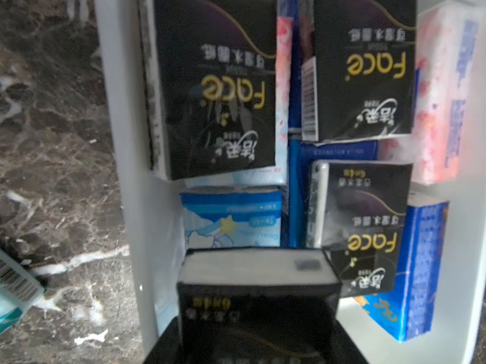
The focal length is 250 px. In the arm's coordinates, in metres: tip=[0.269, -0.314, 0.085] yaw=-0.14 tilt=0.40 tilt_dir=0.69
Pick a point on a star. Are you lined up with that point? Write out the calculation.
Star: pixel (228, 225)
Going straight down, the gripper lands at: (261, 328)
Gap right in the picture ≈ -0.006 m
Gap up in the picture ≈ 0.027 m
Picture right, in the arm's axes = (cos(yaw), sin(yaw)) = (cos(-0.14), sin(-0.14)) = (0.990, -0.140)
Picture up, in the arm's axes = (-sin(yaw), cos(yaw)) = (0.140, 0.990)
Move = gap right × picture right + gap up × picture up = -0.006 × (0.990, -0.140) + 0.027 × (0.140, 0.990) = (-0.002, 0.028) m
Goal = tip + move = (0.269, -0.314) + (-0.002, 0.028) = (0.267, -0.286) m
Distance to move = √((-0.002)² + 0.028²) = 0.028 m
Lined up (within 0.02 m)? 0.028 ≥ 0.02, so no
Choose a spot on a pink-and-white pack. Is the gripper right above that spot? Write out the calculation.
Pink-and-white pack: pixel (446, 88)
Going straight down, the gripper lands at: (261, 328)
Gap right in the picture ≈ 0.093 m
Gap up in the picture ≈ 0.089 m
Picture right, in the arm's axes = (cos(yaw), sin(yaw)) = (cos(-0.14), sin(-0.14)) = (0.990, -0.140)
Picture up, in the arm's axes = (-sin(yaw), cos(yaw)) = (0.140, 0.990)
Move = gap right × picture right + gap up × picture up = 0.093 × (0.990, -0.140) + 0.089 × (0.140, 0.990) = (0.105, 0.075) m
Goal = tip + move = (0.269, -0.314) + (0.105, 0.075) = (0.374, -0.239) m
Distance to move = √(0.105² + 0.075²) = 0.129 m
Lined up (within 0.02 m)? 0.129 ≥ 0.02, so no
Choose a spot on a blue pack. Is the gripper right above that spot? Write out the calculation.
Blue pack: pixel (420, 271)
Going straight down, the gripper lands at: (261, 328)
Gap right in the picture ≈ 0.092 m
Gap up in the picture ≈ 0.002 m
Picture right, in the arm's axes = (cos(yaw), sin(yaw)) = (cos(-0.14), sin(-0.14)) = (0.990, -0.140)
Picture up, in the arm's axes = (-sin(yaw), cos(yaw)) = (0.140, 0.990)
Move = gap right × picture right + gap up × picture up = 0.092 × (0.990, -0.140) + 0.002 × (0.140, 0.990) = (0.091, -0.011) m
Goal = tip + move = (0.269, -0.314) + (0.091, -0.011) = (0.360, -0.325) m
Distance to move = √(0.091² + (-0.011)²) = 0.092 m
Lined up (within 0.02 m)? 0.092 ≥ 0.02, so no
